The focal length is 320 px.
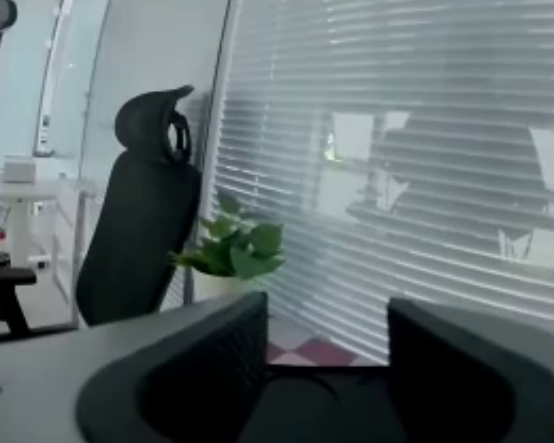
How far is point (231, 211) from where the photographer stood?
24.46 inches

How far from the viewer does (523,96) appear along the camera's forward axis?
33.4cm

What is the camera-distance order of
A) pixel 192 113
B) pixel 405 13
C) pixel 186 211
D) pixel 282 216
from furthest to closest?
1. pixel 192 113
2. pixel 282 216
3. pixel 186 211
4. pixel 405 13

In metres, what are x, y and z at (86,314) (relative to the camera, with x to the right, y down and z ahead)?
(-0.513, 0.264, 0.849)

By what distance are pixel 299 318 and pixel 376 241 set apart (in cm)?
23.9

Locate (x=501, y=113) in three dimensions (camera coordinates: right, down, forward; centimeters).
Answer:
(30.9, -13.7, 35.8)

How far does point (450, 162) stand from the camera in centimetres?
42.0

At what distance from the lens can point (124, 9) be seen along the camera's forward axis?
1.202 metres

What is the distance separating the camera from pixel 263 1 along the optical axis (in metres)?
0.646

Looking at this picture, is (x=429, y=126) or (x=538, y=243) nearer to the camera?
(x=538, y=243)

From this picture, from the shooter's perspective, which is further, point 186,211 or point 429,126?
point 186,211

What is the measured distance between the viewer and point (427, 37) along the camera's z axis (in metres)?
0.411

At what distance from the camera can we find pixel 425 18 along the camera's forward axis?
1.334 feet

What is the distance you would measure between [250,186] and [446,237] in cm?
43.2

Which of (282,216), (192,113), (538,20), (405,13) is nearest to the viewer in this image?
(538,20)

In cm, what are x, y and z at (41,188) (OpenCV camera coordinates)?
(-102.2, -9.6, 128.6)

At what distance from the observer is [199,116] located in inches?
31.86

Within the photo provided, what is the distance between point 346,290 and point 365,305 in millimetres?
44

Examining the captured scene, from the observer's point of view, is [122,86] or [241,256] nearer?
[241,256]

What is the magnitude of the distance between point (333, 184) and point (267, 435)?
405 mm

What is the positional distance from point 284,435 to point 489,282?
0.328 m

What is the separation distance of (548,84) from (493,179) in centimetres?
15.6

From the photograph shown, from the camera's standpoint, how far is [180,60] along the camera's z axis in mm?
871
